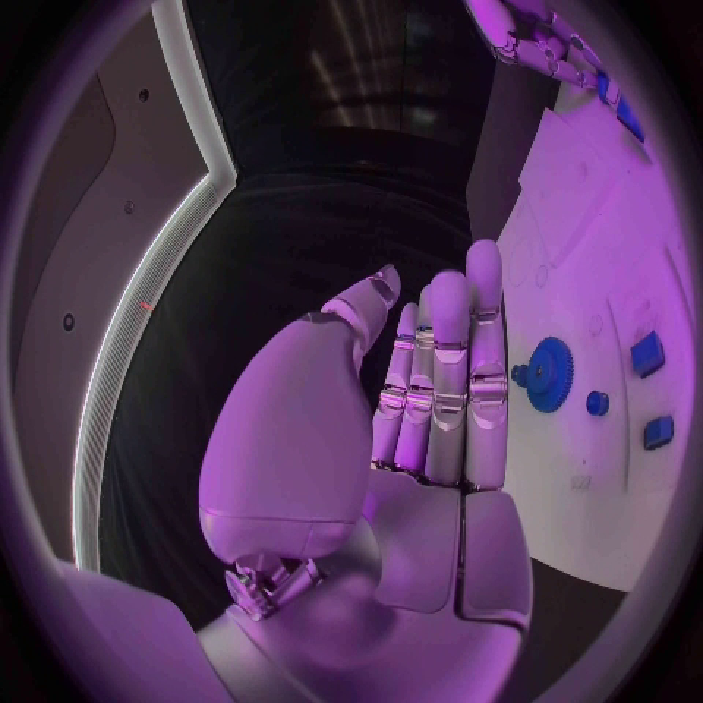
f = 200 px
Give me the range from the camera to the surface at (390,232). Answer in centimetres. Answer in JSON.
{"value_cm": 79.7}
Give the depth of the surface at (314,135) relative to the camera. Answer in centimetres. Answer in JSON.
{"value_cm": 88.1}
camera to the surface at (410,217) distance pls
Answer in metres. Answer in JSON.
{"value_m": 0.821}
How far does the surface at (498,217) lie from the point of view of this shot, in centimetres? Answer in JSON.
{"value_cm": 30.6}
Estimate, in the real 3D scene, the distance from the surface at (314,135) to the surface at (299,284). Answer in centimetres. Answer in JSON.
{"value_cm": 81.5}
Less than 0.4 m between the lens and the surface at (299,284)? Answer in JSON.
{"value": false}
